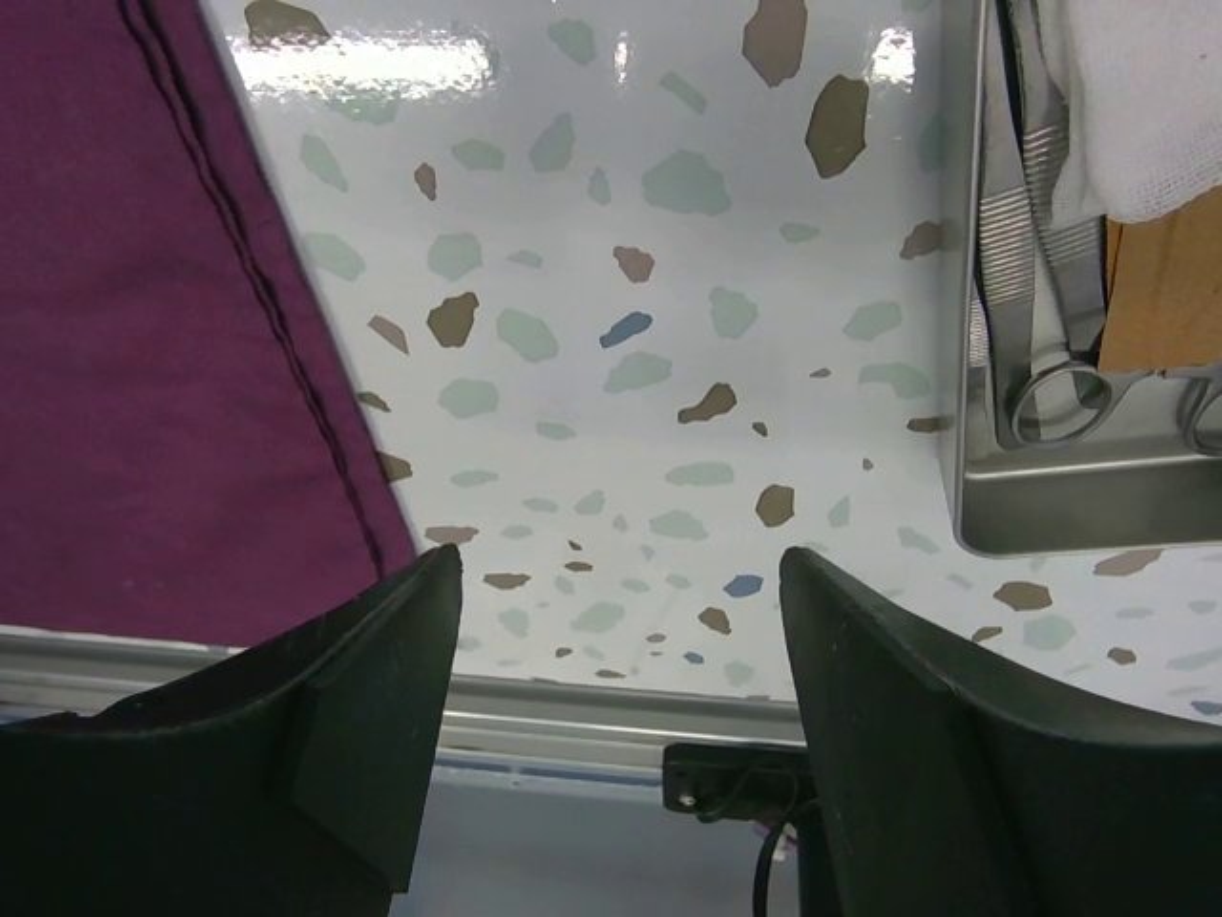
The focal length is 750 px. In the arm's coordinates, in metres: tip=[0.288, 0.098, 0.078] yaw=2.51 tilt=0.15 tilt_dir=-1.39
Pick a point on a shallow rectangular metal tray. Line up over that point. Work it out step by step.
Shallow rectangular metal tray: pixel (1121, 488)
Where the gripper would land: (651, 349)
Offset right in the image: about 0.134 m
Offset up in the image: about -0.031 m
Image right, in the arm's axes = (cos(yaw), sin(yaw)) = (cos(2.51), sin(2.51)) = (-0.807, 0.590)
Image up, in the arm's axes = (-sin(yaw), cos(yaw)) = (-0.590, -0.807)
Move = offset right * image right + offset up * image up = 0.134 * (-0.807, 0.590) + (-0.031) * (-0.590, -0.807) = (-0.090, 0.104) m
New position = tip + move = (0.288, 0.098) + (-0.090, 0.104) = (0.198, 0.202) m
Distance to move = sqrt((-0.090)^2 + 0.104^2) = 0.138 m
Lined up before moving (within 0.02 m)? 0.138 >= 0.02, so no
